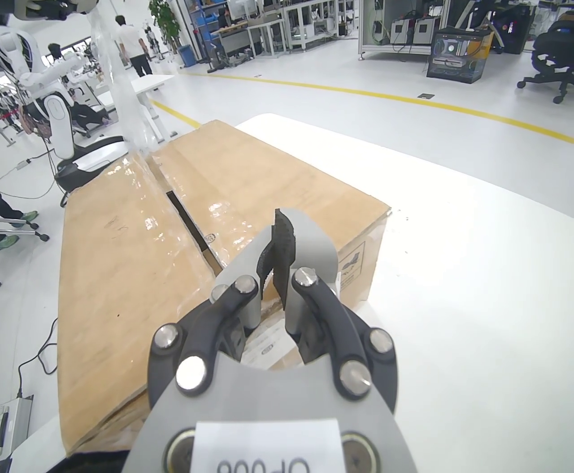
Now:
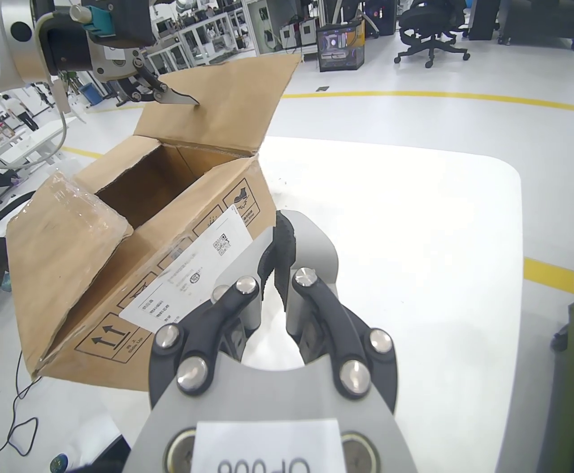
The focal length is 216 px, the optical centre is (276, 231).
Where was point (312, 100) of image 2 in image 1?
[411, 105]
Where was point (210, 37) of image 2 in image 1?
[312, 18]
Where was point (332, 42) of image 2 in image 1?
[450, 47]
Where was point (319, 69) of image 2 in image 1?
[426, 73]
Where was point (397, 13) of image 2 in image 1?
[529, 32]
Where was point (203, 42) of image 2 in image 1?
[305, 23]
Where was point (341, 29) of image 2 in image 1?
[464, 35]
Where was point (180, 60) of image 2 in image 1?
[277, 37]
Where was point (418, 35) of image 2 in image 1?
[550, 62]
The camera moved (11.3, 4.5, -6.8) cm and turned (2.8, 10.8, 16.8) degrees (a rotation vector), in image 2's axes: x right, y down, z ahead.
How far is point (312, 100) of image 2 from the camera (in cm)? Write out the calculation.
Match in image 1: (411, 105)
Lens distortion: too large to triangulate
Estimated depth ~ 207.8 cm
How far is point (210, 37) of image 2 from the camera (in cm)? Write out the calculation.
Match in image 1: (312, 18)
Lens distortion: too large to triangulate
Estimated depth ~ 413.0 cm
